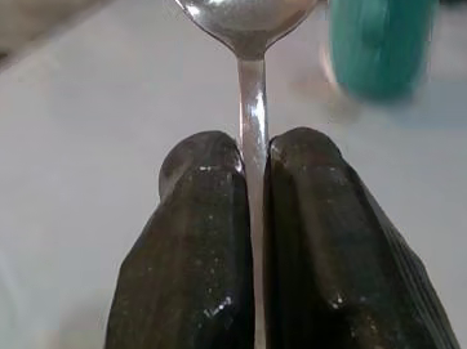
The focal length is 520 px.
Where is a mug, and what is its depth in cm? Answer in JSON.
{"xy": [383, 8], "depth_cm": 33.4}
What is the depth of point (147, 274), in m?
0.062
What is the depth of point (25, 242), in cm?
23.3
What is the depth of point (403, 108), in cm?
36.9
